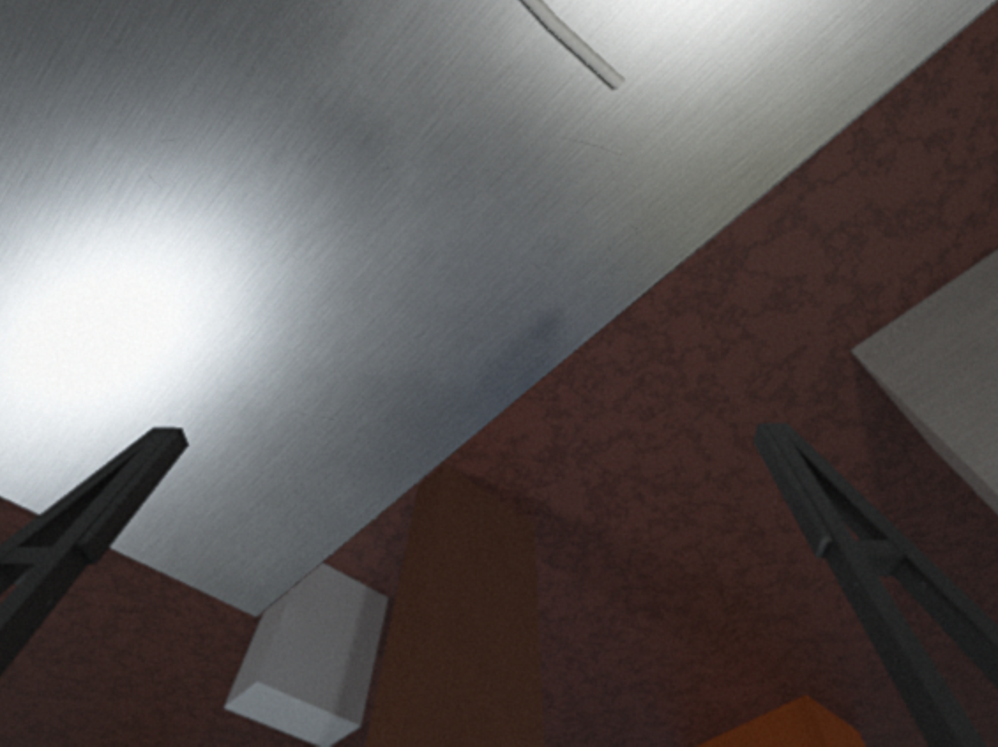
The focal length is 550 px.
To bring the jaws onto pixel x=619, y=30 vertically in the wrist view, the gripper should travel 65 mm up.
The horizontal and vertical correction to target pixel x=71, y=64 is 127 mm to the left and 56 mm up.
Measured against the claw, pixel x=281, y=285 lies left.
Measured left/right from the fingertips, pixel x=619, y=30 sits 39 mm to the right.
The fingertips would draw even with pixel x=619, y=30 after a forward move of 108 mm.
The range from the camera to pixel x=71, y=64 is 168 mm.
